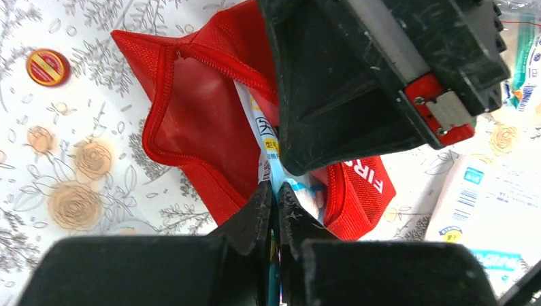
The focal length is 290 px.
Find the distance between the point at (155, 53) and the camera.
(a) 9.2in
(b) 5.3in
b
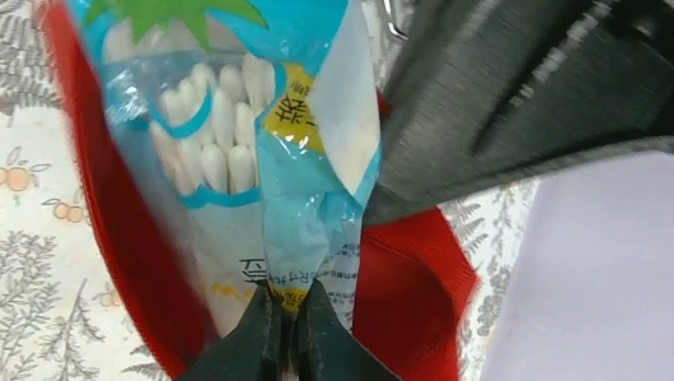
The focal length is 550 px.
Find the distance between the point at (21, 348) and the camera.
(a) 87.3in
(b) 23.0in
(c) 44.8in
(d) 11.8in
d
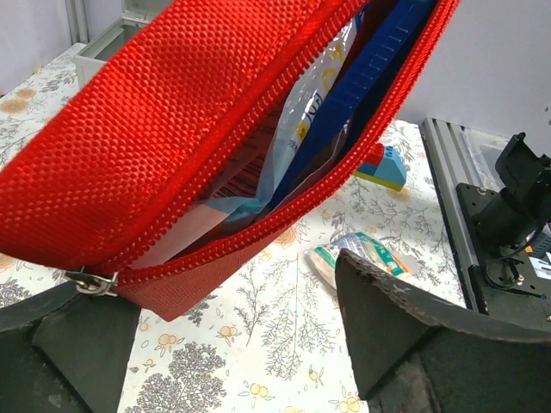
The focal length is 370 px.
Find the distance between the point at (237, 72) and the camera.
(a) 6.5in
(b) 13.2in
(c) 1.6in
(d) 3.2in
d
